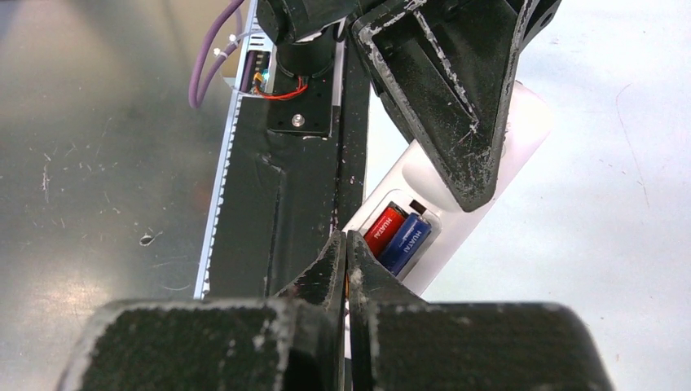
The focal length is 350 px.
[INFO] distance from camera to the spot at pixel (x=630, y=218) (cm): 37.2
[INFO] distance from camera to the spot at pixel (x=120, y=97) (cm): 41.2
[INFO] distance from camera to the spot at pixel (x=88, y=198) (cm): 36.7
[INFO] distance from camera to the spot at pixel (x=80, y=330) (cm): 32.4
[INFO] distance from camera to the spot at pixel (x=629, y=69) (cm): 44.2
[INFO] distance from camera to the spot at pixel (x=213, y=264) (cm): 34.6
